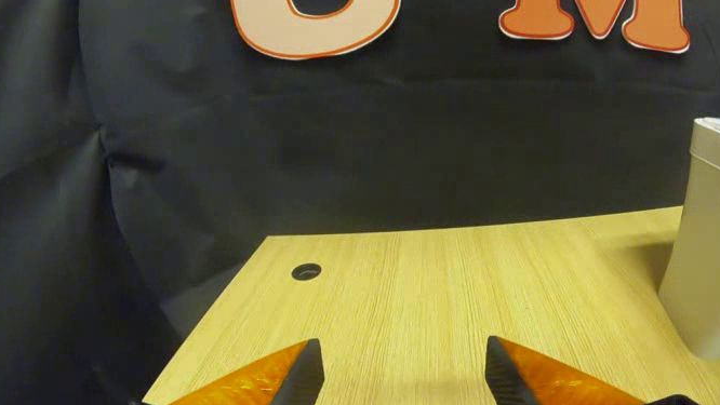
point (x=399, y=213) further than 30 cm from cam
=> Yes
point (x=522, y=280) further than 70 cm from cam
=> No
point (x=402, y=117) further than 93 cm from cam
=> No
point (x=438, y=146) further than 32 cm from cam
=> Yes
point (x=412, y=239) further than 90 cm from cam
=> No
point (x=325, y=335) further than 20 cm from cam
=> Yes
